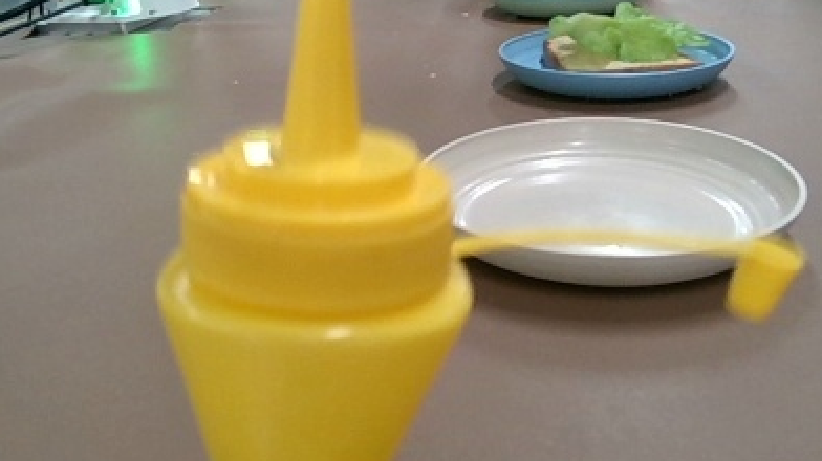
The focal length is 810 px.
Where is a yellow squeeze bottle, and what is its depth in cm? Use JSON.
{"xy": [313, 290], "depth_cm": 9.9}
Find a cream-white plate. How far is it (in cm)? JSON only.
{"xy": [630, 174], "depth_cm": 47.7}
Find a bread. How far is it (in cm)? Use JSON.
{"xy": [565, 55], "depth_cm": 68.4}
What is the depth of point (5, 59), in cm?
95.1
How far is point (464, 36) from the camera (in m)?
0.922
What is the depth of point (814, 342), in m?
0.318
